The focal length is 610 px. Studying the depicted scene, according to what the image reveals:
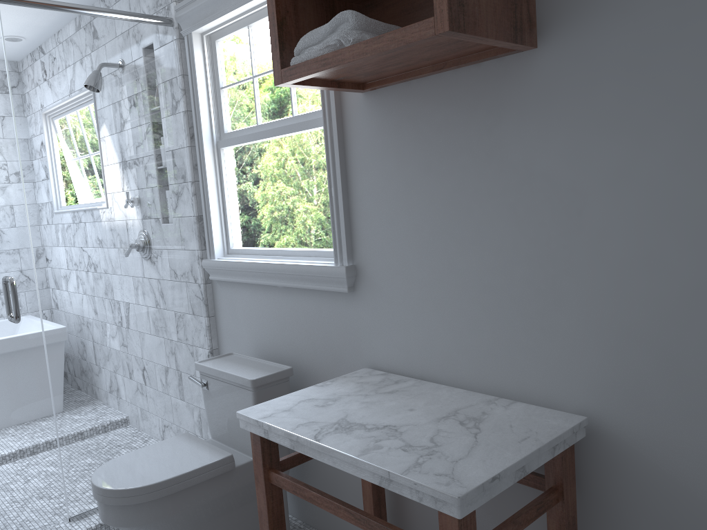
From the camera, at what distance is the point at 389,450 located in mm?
1459

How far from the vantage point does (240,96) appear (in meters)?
14.5

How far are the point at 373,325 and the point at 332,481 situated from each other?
731mm

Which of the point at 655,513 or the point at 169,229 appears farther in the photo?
the point at 169,229

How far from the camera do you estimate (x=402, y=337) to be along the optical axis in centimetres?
204

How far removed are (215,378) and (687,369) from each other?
1725 millimetres

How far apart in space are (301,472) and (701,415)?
166 centimetres

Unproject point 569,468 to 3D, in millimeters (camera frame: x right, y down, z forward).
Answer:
(552, 520, 1567)

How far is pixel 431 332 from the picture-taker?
76.6 inches

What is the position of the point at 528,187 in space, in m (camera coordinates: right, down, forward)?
(0.46, -0.21, 1.62)

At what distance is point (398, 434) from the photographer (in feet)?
5.10

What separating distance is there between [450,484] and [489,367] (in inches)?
23.0

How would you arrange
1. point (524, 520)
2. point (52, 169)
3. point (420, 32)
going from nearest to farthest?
1. point (420, 32)
2. point (524, 520)
3. point (52, 169)

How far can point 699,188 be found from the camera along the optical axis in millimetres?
1321

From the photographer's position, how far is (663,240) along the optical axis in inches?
54.8

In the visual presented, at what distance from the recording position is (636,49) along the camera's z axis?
138 cm

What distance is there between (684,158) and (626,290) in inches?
12.9

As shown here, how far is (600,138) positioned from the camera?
1466mm

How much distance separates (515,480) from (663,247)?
0.62m

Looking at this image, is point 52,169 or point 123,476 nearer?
point 123,476

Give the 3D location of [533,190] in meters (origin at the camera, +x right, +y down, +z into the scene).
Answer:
(0.47, -0.20, 1.61)

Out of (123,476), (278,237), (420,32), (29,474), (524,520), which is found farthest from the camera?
(278,237)

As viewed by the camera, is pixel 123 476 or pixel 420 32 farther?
pixel 123 476
